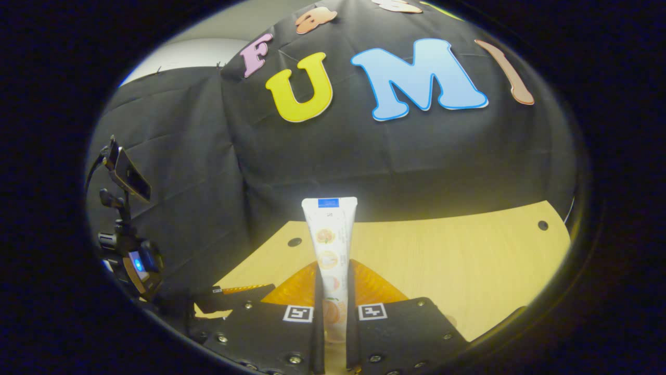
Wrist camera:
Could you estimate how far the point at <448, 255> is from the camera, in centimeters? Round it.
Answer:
Roughly 32 centimeters
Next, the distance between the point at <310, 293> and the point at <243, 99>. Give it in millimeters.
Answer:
Roughly 1032 millimeters
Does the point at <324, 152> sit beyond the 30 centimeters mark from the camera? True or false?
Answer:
True
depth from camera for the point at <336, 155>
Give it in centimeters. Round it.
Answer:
Roughly 60 centimeters
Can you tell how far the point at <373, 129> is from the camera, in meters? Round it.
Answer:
Roughly 0.50 meters
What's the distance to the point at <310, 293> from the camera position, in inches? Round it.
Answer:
Roughly 3 inches
